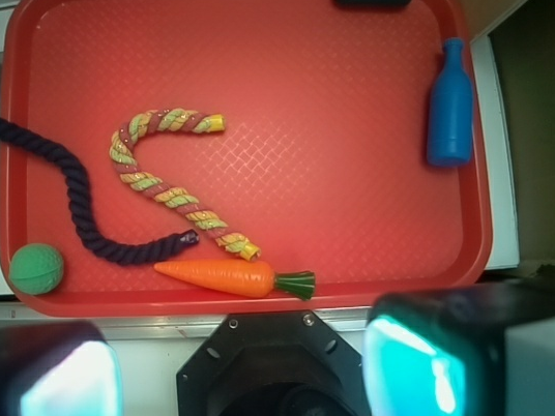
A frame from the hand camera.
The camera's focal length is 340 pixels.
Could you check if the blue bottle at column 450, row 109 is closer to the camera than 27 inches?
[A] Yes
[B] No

A

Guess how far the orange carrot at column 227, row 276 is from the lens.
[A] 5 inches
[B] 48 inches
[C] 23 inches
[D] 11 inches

D

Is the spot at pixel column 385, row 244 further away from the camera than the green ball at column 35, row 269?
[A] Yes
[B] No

A

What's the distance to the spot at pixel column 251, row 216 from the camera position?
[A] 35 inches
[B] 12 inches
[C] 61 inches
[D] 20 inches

B

